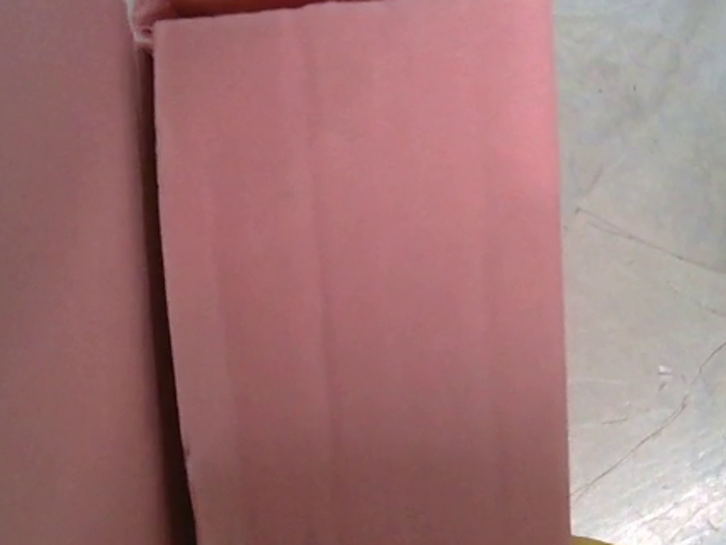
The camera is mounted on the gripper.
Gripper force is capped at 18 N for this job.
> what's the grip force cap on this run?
It's capped at 18 N.
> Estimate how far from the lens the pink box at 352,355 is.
6.6 centimetres
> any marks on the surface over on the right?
Yes, there are thin dark scratch-like lines across it.
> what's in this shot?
A close-up of pink, box-like items side by side, with a shiny greyish surface on the right and a bit of yellow at the bottom edge.
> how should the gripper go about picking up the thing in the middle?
Grip it gently by its sides, since it looks like thin card that could crush or crease.
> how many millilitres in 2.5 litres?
2500 mL
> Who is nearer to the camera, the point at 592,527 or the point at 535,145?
the point at 535,145
